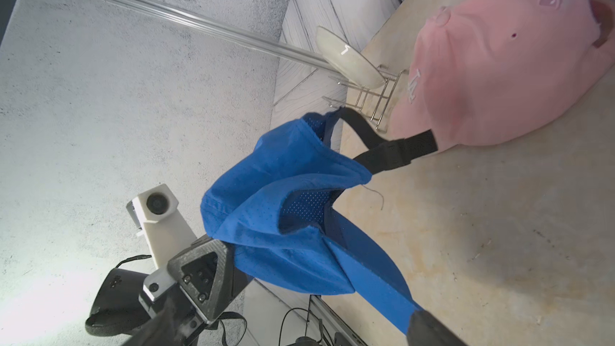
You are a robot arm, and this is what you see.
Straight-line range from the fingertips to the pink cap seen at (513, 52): 28.1 cm.
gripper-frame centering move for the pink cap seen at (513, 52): Right: 19.7 cm, up: 8.4 cm.
